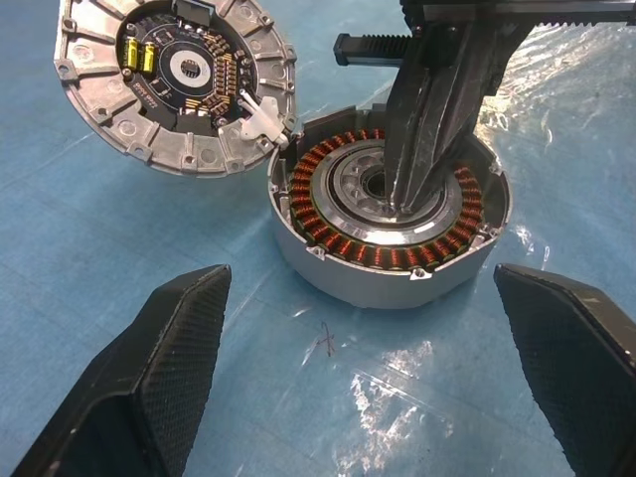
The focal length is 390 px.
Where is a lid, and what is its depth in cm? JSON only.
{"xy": [184, 83], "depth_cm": 15.4}
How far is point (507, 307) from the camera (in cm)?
9.7
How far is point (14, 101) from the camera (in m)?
0.24
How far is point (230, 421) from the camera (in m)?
0.13
